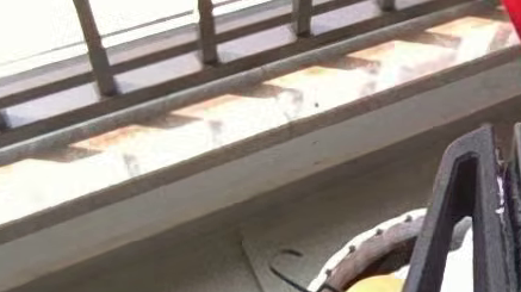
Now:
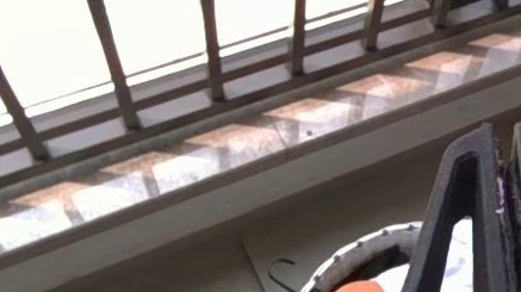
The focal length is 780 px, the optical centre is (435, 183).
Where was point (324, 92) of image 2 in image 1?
[334, 58]
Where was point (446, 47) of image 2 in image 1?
[472, 10]
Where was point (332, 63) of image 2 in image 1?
[343, 24]
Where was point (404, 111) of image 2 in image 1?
[425, 83]
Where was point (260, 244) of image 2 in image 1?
[259, 238]
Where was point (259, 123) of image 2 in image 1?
[258, 93]
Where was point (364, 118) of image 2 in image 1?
[379, 89]
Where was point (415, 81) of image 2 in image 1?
[437, 49]
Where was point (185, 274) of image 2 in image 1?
[172, 272]
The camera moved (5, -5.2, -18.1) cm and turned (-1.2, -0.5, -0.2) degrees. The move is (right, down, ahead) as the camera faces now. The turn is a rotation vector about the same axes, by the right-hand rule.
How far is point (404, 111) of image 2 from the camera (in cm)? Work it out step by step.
In image 1: (425, 83)
Lens distortion: small
Without the rotation = (425, 83) rotated by (1.2, 0.5, 0.2) degrees = (432, 66)
Shift in y = 66 - 111 = -45 px
Pixels from centre = 66 - 183 = -117 px
Depth = (focal length · move down - pixels from centre · move ahead) / shift = (780 · (-5.2) - (-117) · (-18.1)) / (-45) = (-4056 - 2117.7) / (-45) = -6173.7 / (-45) = 137.2 cm
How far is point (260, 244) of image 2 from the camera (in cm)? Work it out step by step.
In image 1: (259, 238)
Lens distortion: small
Without the rotation = (259, 238) rotated by (1.2, 0.5, 0.2) degrees = (266, 221)
Shift in y = 221 - 244 = -23 px
Pixels from centre = 221 - 183 = 38 px
Depth = (focal length · move down - pixels from centre · move ahead) / shift = (780 · (-5.2) - 38 · (-18.1)) / (-23) = (-4056 - (-687.8)) / (-23) = -3368.2 / (-23) = 146.4 cm
